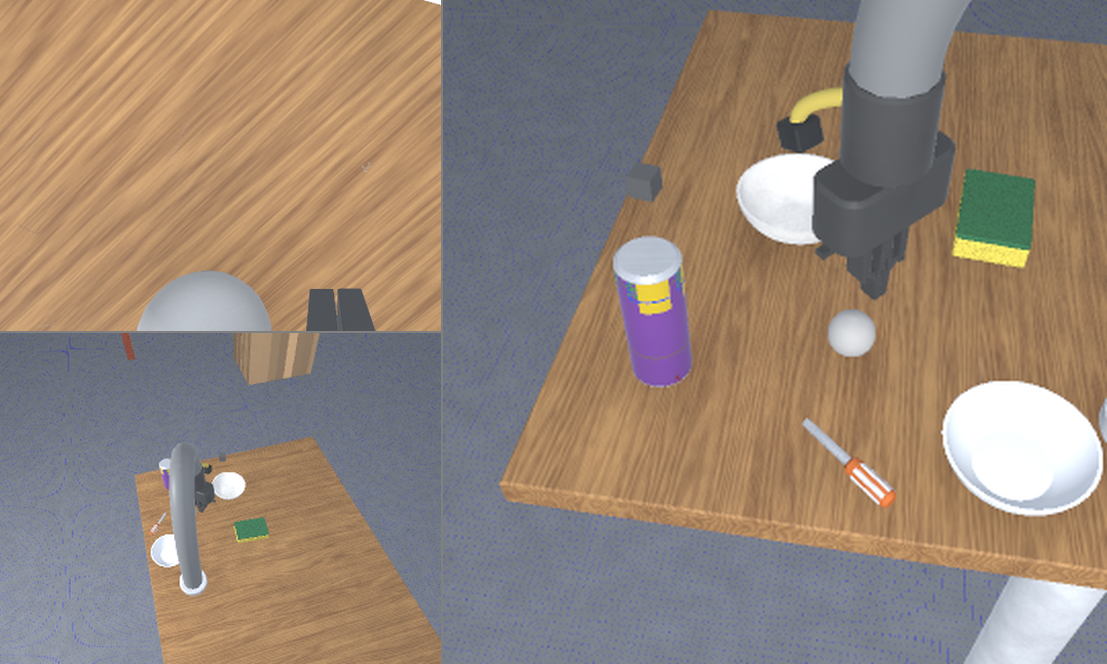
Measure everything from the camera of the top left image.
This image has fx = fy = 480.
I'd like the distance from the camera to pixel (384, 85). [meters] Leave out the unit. 0.15
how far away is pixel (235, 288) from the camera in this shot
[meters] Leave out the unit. 0.15
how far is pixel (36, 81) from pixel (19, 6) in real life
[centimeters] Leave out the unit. 2
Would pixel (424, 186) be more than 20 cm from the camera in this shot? no
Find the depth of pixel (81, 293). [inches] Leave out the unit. 7
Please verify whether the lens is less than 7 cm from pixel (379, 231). no
